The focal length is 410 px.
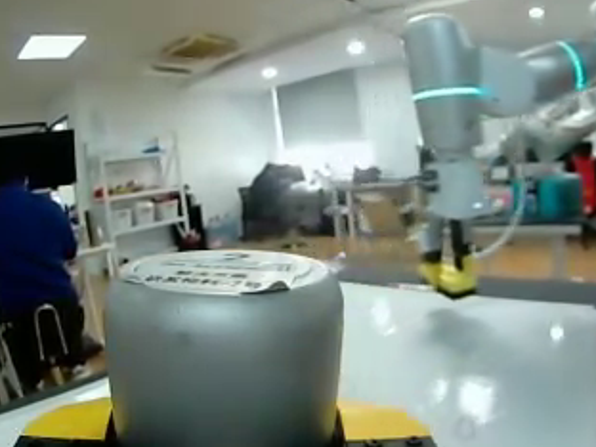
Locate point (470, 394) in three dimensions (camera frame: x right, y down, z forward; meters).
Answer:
(0.201, 0.188, 0.398)

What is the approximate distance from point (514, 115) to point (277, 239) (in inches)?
212.12

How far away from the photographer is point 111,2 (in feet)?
8.94

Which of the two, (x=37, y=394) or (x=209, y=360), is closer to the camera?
(x=209, y=360)

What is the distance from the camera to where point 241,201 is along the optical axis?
604.7 centimetres

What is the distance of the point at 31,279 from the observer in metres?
1.39

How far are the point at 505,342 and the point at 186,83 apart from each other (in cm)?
566.3

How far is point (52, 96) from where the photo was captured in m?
4.72

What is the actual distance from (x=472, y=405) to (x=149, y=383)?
413 mm

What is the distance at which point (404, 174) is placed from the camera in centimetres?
529.6

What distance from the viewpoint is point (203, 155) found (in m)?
5.60

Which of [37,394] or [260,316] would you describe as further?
[37,394]

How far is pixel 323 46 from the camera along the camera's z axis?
4.63m

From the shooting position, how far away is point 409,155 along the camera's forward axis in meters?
5.18

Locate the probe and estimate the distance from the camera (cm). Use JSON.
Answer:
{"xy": [224, 388], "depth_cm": 6.6}

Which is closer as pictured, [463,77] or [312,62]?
[463,77]

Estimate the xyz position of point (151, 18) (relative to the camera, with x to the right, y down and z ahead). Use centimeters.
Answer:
(-128.5, -192.3, 322.3)

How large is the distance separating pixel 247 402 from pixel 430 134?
0.53 metres
